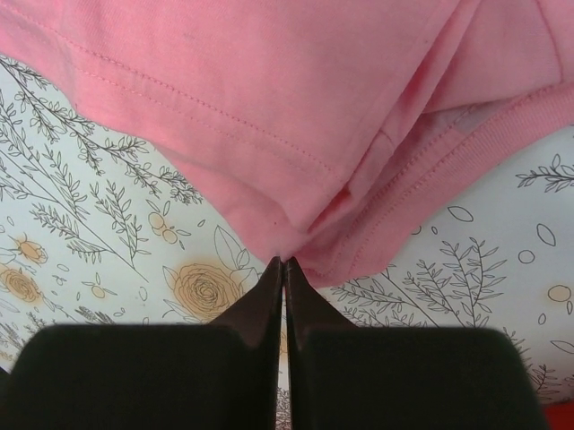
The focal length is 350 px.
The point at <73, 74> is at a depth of 0.118 m.
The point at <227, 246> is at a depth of 0.174 m.
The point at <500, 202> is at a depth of 0.132 m.
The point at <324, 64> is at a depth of 0.107 m.
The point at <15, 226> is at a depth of 0.207 m.
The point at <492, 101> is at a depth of 0.110 m.
